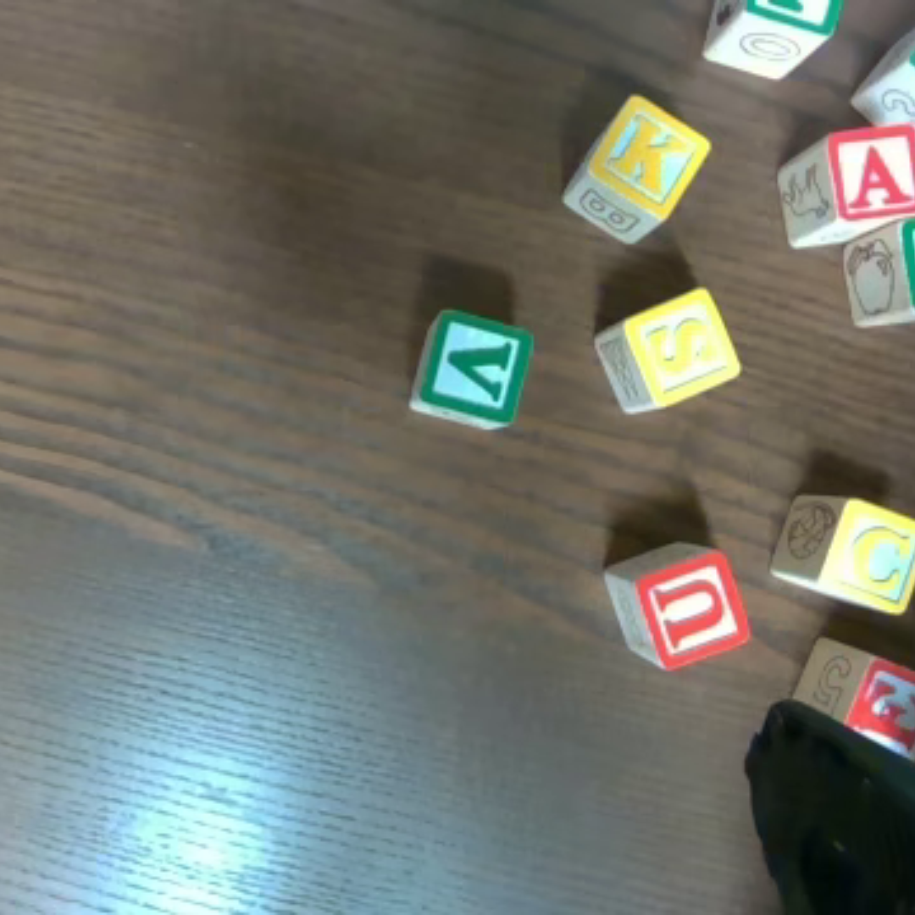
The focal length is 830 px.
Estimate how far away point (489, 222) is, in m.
0.288
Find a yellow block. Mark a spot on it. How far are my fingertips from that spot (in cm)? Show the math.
Where the fingertips would meet: pixel (338, 751), depth: about 9.5 cm
Yellow block: pixel (649, 156), depth: about 25.9 cm
Forward = object depth - fingertip depth = 25.9 - 9.5 = 16.4 cm
Right of the fingertips: about 9.6 cm
Down from the fingertips: about -12.9 cm
Distance = sqrt(forward^2 + right^2 + down^2) = sqrt(16.4^2 + 9.6^2 + (-12.9)^2) = 23.0 cm
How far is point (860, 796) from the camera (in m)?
0.078
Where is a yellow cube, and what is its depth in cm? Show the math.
Location: (664, 352)
Edge pixels: (610, 377), (725, 330)
Size in the image = sqrt((725 - 610)^2 + (377 - 330)^2) = 124 px
Actual size: about 3.8 cm
Distance from the camera = focal length * actual size / size in the image = 830 * 3.8 / 124 = 25.4 cm
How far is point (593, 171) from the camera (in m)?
0.259
